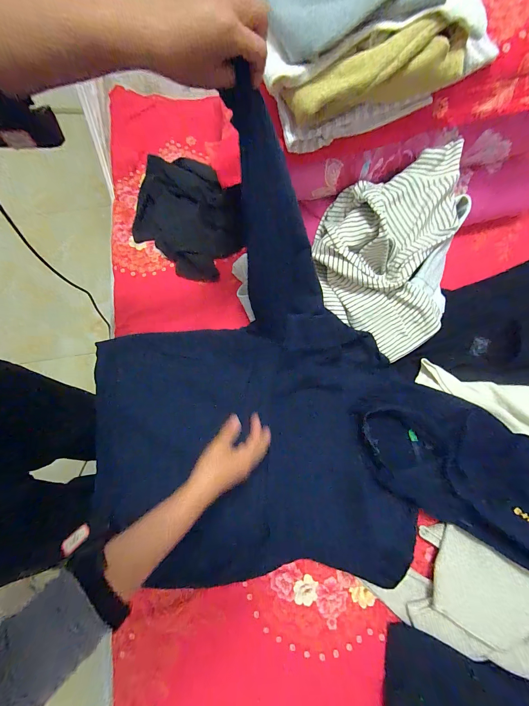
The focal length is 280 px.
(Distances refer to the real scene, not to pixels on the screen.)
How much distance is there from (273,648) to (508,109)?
0.969 meters

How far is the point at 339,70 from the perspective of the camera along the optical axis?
368 millimetres

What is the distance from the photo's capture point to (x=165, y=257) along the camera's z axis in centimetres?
67.1

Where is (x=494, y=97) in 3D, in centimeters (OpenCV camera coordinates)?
(36.5, -40.5, 44.0)

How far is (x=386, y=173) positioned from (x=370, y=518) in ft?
2.074

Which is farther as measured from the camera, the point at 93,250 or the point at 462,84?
the point at 93,250

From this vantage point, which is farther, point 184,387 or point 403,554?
point 184,387

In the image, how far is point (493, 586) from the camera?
0.444 meters

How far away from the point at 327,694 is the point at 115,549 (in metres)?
0.437

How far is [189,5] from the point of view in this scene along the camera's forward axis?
23.4cm

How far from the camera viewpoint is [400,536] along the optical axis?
47.1cm

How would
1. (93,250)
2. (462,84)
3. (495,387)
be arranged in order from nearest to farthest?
(462,84), (495,387), (93,250)

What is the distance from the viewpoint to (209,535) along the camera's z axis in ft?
1.622

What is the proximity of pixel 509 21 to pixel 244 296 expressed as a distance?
58.1 centimetres

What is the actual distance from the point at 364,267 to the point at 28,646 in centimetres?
63.9

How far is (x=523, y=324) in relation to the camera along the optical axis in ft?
1.951

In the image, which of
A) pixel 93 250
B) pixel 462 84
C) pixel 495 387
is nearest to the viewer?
pixel 462 84

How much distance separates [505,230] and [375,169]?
0.413m

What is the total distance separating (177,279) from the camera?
0.656 metres

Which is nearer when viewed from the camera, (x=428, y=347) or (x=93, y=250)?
(x=428, y=347)

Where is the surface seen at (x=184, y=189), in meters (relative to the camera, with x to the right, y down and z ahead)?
(-0.195, -0.400, 0.678)

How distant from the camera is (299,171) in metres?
0.484

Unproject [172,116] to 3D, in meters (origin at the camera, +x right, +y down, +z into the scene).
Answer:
(-0.266, -0.686, 0.805)
